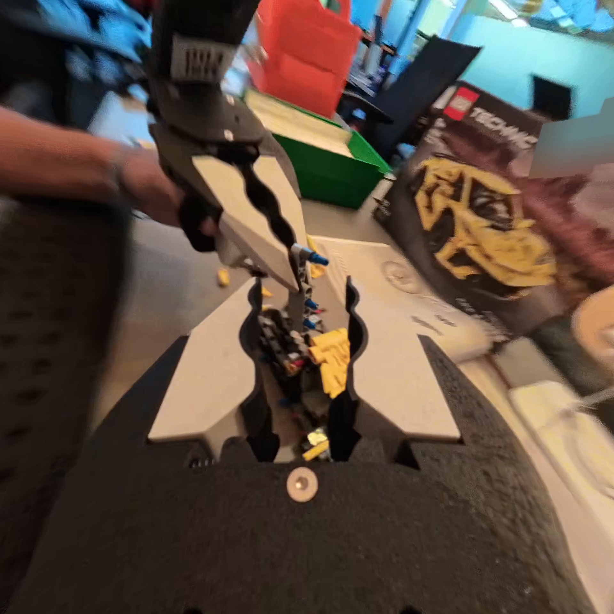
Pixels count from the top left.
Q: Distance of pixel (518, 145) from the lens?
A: It's 376 mm away.
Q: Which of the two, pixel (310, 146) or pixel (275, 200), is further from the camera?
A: That would be pixel (310, 146).
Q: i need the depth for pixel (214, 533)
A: Looks like 43 mm.
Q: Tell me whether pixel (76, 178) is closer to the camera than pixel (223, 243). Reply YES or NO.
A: NO
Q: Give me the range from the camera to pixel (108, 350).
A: Around 215 mm.
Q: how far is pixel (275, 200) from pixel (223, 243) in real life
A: Somewhere around 48 mm.
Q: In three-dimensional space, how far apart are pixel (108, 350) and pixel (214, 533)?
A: 228 mm
